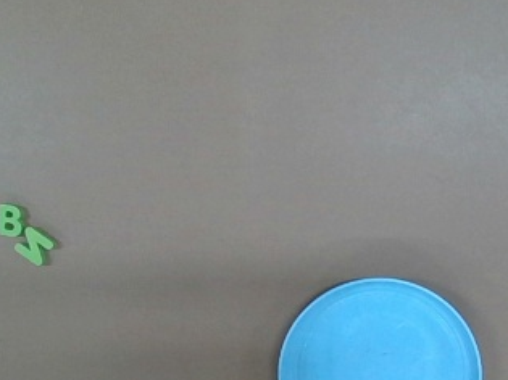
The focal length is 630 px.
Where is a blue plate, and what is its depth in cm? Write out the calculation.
Location: (379, 375)
Opposite edges: (279, 375), (481, 375)
Size in the image = 481 - 279 = 202 px
Physical size ≈ 19.6 cm
Distance = focal length × physical size / size in the image = 630 × 19.6 / 202 = 61.1 cm
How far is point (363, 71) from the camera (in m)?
0.582
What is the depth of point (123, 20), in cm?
58.3
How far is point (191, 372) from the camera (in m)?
0.638
